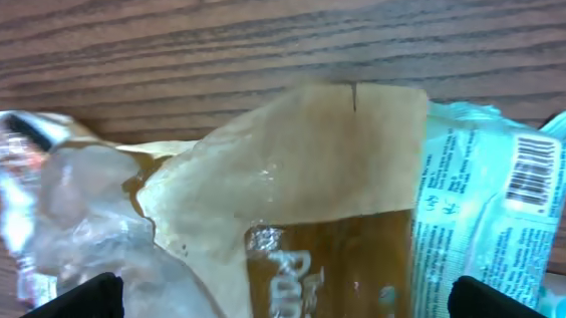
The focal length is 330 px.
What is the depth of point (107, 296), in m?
0.087
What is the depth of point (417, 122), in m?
0.113
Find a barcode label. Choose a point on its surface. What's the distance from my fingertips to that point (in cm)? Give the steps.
Where the fingertips would meet: pixel (294, 291), depth ≈ 9.5 cm
Barcode label: pixel (537, 148), depth ≈ 11.8 cm
Ahead = object depth − fingertip depth = 11.8 − 9.5 = 2.3 cm
Right of the fingertips ≈ 8.9 cm
Down from the fingertips ≈ -4.3 cm
Distance = √(ahead² + right² + down²) = √(2.3² + 8.9² + (-4.3)²) = 10.1 cm
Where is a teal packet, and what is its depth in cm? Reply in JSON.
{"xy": [502, 165], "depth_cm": 11.9}
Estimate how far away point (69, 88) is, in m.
0.172
